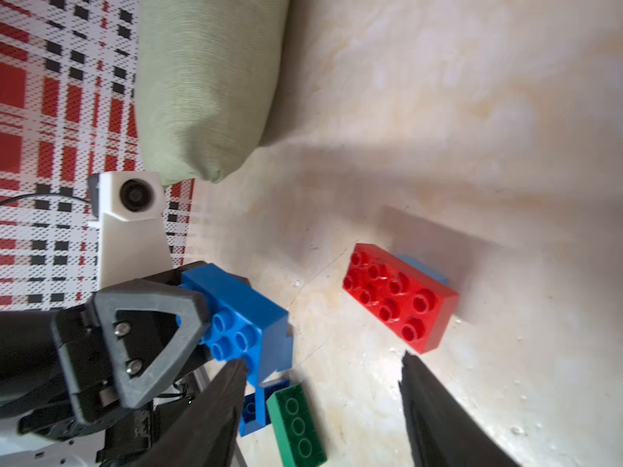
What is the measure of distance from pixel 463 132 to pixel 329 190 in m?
0.126

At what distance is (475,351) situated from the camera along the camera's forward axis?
0.486ft

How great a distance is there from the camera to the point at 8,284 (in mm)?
552

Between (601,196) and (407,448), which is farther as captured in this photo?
(407,448)

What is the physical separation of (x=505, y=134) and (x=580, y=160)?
0.118 ft

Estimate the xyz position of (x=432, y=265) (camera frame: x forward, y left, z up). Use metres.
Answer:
(0.170, -0.080, -0.019)

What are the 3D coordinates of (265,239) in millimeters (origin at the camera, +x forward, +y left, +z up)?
(353, 61, -7)

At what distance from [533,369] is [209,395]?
0.150 m

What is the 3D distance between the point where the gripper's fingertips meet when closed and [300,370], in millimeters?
197

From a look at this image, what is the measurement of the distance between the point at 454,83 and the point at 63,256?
0.782 meters

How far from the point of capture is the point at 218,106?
233mm

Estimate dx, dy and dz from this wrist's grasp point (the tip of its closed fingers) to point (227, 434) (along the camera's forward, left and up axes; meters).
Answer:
(-0.013, 0.030, -0.009)

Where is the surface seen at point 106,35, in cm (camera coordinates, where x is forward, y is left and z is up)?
(56.5, 43.7, 39.4)

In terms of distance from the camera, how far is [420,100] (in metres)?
0.184

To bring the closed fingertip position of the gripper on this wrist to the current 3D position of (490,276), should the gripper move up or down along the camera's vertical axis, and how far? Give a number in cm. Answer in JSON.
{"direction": "up", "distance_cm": 2.7}

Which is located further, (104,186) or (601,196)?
(104,186)

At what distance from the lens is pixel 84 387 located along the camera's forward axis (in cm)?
15.6

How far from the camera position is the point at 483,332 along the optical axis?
0.145 metres

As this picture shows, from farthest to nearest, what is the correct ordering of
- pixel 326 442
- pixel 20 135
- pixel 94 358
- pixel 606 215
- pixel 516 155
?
pixel 20 135 → pixel 326 442 → pixel 94 358 → pixel 516 155 → pixel 606 215

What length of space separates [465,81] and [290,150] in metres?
0.199

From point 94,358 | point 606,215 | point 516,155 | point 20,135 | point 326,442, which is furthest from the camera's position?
point 20,135

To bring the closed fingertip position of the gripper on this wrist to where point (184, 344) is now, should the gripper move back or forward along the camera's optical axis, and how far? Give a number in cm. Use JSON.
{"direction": "forward", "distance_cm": 4.3}

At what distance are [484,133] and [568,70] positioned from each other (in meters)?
0.041

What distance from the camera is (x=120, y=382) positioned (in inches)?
6.23

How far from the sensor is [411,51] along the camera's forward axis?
0.192 metres

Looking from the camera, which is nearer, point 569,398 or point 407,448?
point 569,398

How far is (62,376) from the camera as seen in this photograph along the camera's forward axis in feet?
0.660
